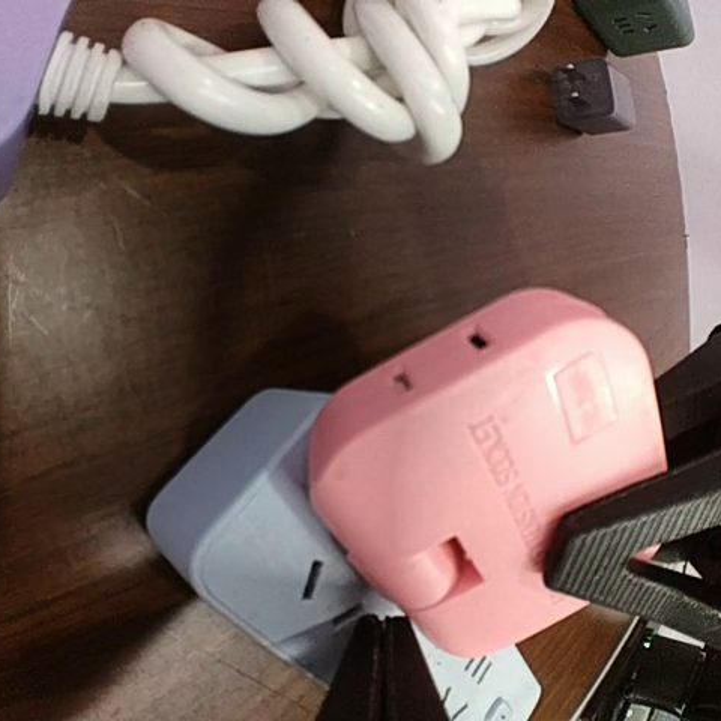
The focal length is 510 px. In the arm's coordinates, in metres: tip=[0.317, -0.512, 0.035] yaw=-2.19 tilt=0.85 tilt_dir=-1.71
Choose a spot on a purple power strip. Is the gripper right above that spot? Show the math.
Purple power strip: at (9, 41)
Where the gripper would land: (292, 584)
Gap right in the picture ≈ -0.065 m
Gap up in the picture ≈ 0.096 m
Picture right, in the arm's axes = (cos(yaw), sin(yaw)) = (cos(-2.19), sin(-2.19)) = (-0.580, -0.814)
Picture up, in the arm's axes = (-sin(yaw), cos(yaw)) = (0.814, -0.580)
Move = gap right × picture right + gap up × picture up = -0.065 × (-0.580, -0.814) + 0.096 × (0.814, -0.580) = (0.116, -0.003) m
Target = tip + move = (0.317, -0.512) + (0.116, -0.003) = (0.433, -0.515) m
Length of the move = √(0.116² + (-0.003)²) = 0.116 m
Lined up (within 0.02 m)? 0.116 ≥ 0.02, so no
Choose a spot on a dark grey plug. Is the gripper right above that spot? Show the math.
Dark grey plug: at (594, 93)
Where the gripper would land: (292, 584)
Gap right in the picture ≈ 0.132 m
Gap up in the picture ≈ 0.165 m
Picture right, in the arm's axes = (cos(yaw), sin(yaw)) = (cos(-2.19), sin(-2.19)) = (-0.580, -0.814)
Picture up, in the arm's axes = (-sin(yaw), cos(yaw)) = (0.814, -0.580)
Move = gap right × picture right + gap up × picture up = 0.132 × (-0.580, -0.814) + 0.165 × (0.814, -0.580) = (0.058, -0.203) m
Target = tip + move = (0.317, -0.512) + (0.058, -0.203) = (0.375, -0.715) m
Length of the move = √(0.058² + (-0.203)²) = 0.211 m
Lined up (within 0.02 m)? 0.211 ≥ 0.02, so no
